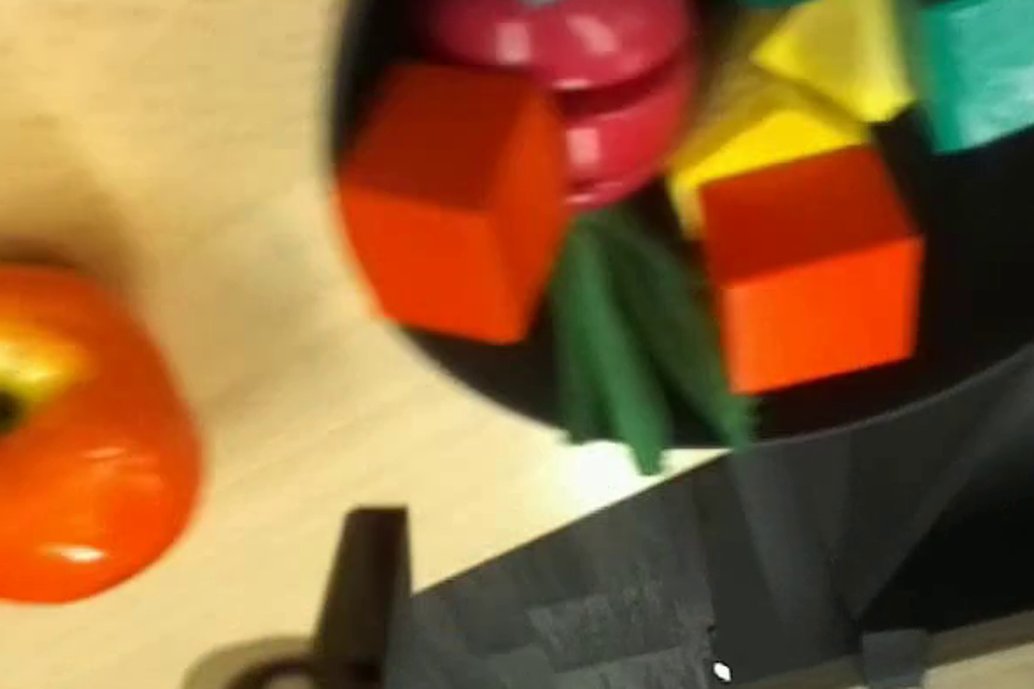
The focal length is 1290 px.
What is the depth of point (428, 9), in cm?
22.5
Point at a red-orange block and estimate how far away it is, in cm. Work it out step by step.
Position in the image: (454, 169)
Opposite edges: (437, 332), (467, 71)
Span in the image = sqrt((467 - 437)^2 + (332 - 71)^2) = 263 px
True span: about 4.5 cm
Depth = focal length * true span / span in the image = 1290 * 4.5 / 263 = 22.1 cm
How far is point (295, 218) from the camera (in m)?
0.30
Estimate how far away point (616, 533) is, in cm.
163.9
